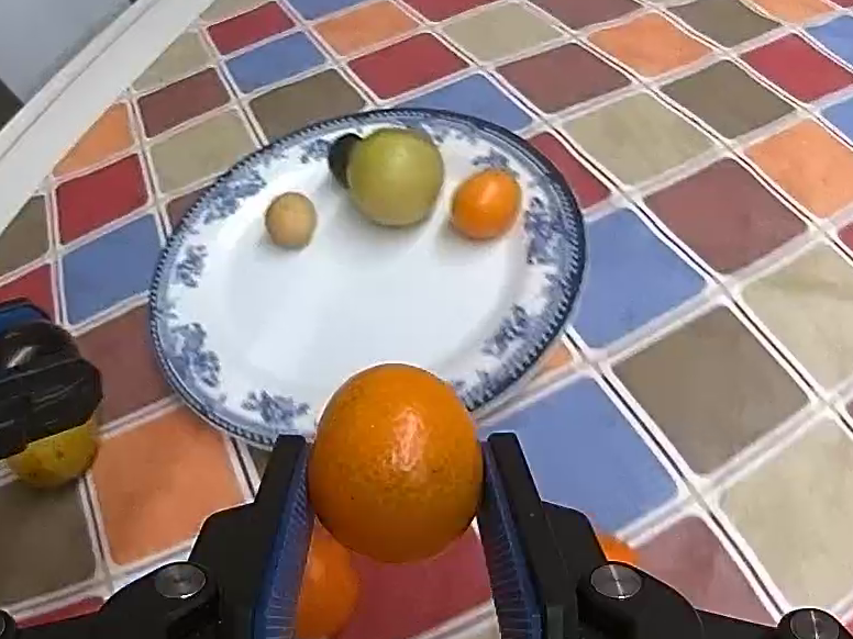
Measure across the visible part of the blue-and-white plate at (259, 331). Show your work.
Physical span: about 21.6 cm
Edge pixels: (150, 305), (582, 233)
Span in pixels = sqrt((582 - 150)^2 + (305 - 233)^2) = 438 px
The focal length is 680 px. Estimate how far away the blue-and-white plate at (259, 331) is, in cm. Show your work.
Distance = focal length * physical span / span in pixels = 680 * 21.6 / 438 = 33.5 cm
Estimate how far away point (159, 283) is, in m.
0.339
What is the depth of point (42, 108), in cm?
52.9
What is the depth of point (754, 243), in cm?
30.4
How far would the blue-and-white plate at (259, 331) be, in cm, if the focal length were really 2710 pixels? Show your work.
Distance = focal length * physical span / span in pixels = 2710 * 21.6 / 438 = 133.6 cm
